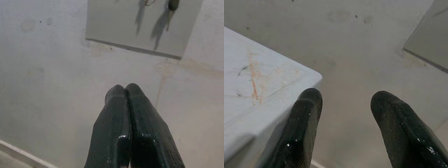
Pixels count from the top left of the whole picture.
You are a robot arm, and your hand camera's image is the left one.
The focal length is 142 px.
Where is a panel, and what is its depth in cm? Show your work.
Location: (119, 25)
Endpoints: (85, 29), (192, 29)
Apparent size = 192 - 85 = 107 px
Actual size ~ 30.5 cm
Depth = focal length * actual size / apparent size = 142 * 30.5 / 107 = 40.5 cm
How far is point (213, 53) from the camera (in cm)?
35.9
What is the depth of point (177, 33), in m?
0.36
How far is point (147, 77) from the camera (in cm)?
44.2
